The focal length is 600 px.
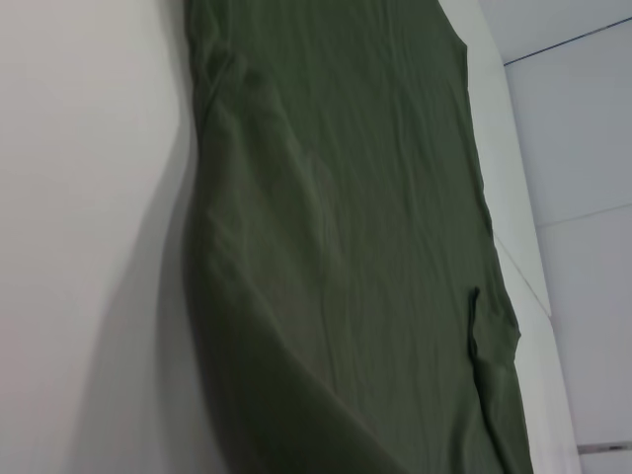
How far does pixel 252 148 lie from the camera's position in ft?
0.819

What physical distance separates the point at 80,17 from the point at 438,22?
1.929 feet

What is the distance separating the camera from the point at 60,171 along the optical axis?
0.173m

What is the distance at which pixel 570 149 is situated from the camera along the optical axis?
3.742 feet

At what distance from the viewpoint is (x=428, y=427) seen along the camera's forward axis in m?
0.377

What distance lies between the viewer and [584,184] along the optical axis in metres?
1.099

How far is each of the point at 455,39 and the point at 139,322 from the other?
2.238 ft

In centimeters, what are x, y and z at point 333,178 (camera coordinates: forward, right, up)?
(34.1, 1.4, 3.6)

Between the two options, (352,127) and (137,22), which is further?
(352,127)

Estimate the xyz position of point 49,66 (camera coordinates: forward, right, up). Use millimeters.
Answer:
(179, -76, 51)

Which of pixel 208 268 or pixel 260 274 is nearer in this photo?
pixel 208 268

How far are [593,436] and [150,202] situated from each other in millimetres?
908

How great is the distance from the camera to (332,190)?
33.4 centimetres

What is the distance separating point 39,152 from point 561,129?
116.0 centimetres

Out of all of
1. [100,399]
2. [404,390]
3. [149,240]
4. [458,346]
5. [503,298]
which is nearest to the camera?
[100,399]

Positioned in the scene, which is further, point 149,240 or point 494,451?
point 494,451

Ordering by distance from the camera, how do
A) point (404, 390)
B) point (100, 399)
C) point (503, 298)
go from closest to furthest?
point (100, 399), point (404, 390), point (503, 298)

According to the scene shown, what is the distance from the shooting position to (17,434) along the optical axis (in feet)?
0.467

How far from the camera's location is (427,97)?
58.3cm

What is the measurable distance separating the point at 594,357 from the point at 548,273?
166 millimetres

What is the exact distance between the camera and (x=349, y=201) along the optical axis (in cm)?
35.4

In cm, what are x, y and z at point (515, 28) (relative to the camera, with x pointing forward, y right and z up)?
(120.1, 40.8, 42.1)

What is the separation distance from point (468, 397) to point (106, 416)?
35.3 cm
